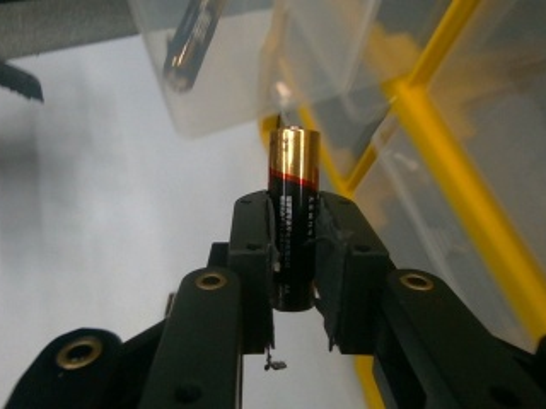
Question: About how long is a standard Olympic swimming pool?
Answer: 50 metres

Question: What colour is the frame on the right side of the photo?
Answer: Yellow

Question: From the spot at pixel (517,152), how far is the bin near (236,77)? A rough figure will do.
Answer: 9 cm.

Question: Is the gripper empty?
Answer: No, the gripper is holding a battery.

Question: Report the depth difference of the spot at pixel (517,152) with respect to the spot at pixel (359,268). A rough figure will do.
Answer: 5 cm.

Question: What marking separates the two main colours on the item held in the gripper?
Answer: A thin red band

